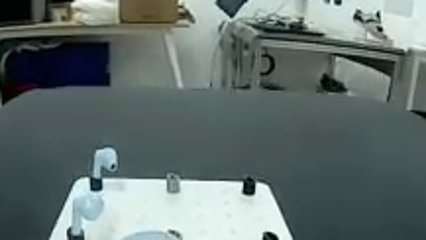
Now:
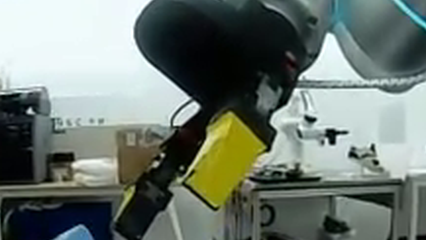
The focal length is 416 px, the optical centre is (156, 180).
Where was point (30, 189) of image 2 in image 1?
[28, 29]
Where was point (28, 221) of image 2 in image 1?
[25, 61]
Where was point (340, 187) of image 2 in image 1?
[342, 47]
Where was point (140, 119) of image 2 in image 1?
out of view
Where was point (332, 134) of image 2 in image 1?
out of view
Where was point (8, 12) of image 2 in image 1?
out of view
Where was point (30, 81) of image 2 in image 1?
out of view
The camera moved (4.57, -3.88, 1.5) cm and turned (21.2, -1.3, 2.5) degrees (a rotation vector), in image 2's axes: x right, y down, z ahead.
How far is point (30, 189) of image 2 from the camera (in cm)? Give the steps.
In image 1: (28, 29)
Lens distortion: too large to triangulate
Estimated depth ≈ 256.6 cm
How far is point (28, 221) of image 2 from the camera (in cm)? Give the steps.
In image 1: (25, 61)
Lens distortion: too large to triangulate
Estimated depth ≈ 274.0 cm
